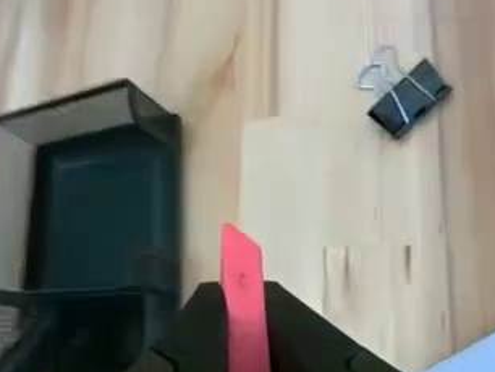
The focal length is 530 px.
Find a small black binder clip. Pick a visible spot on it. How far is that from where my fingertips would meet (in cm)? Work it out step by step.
Where the fingertips would meet: at (244, 310), depth ≈ 11.0 cm
Small black binder clip: at (413, 91), depth ≈ 23.8 cm
Ahead = object depth - fingertip depth = 23.8 - 11.0 = 12.8 cm
Right of the fingertips ≈ 8.9 cm
Down from the fingertips ≈ -7.7 cm
Straight-line distance = sqrt(ahead^2 + right^2 + down^2) = sqrt(12.8^2 + 8.9^2 + (-7.7)^2) = 17.4 cm
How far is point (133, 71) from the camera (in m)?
0.327
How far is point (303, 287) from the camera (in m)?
0.249
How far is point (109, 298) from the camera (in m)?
0.259
